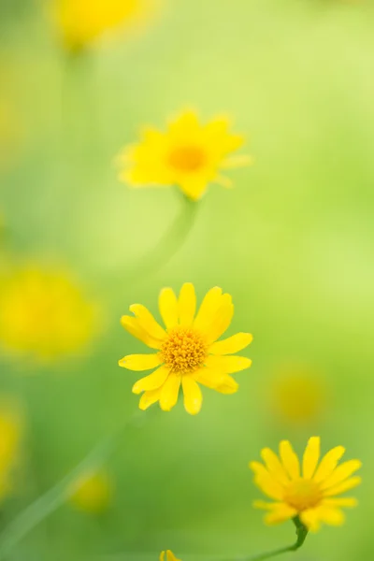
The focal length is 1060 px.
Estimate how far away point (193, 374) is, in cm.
17.0
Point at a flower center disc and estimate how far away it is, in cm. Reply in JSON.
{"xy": [183, 351], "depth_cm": 17.1}
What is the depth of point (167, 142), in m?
0.231
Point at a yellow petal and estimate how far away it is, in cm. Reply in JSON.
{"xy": [221, 320], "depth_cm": 16.7}
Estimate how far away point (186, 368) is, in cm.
17.1
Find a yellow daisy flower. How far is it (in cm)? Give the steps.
Pixel: (185, 348)
Edges: (145, 409), (222, 291)
Size in pixels = √((222 − 145)² + (409 − 291)²) = 141 px
Actual size ≈ 2.3 cm
Depth = focal length × actual size ÷ size in pixels = 1060 × 2.3 ÷ 141 = 17.3 cm
